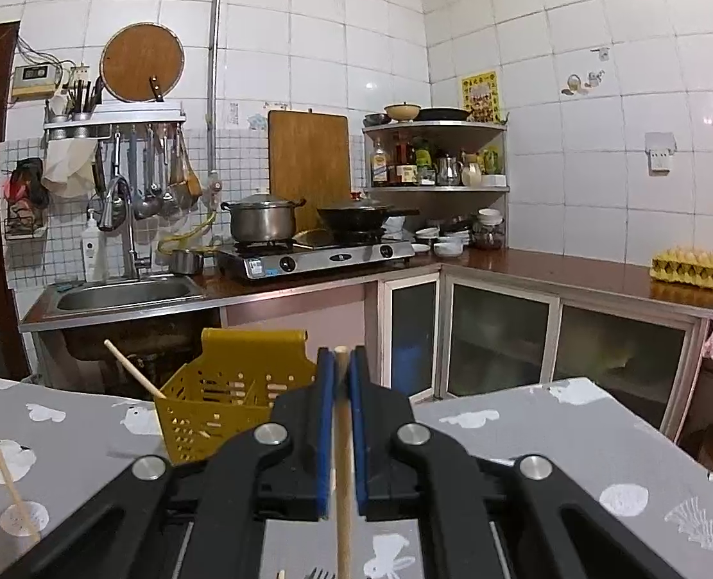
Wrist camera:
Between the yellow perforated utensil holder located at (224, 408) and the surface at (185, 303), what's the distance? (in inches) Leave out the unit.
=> 32.8
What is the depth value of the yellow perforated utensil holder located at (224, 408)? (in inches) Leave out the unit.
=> 12.0
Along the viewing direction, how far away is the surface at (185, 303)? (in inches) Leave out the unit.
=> 41.3
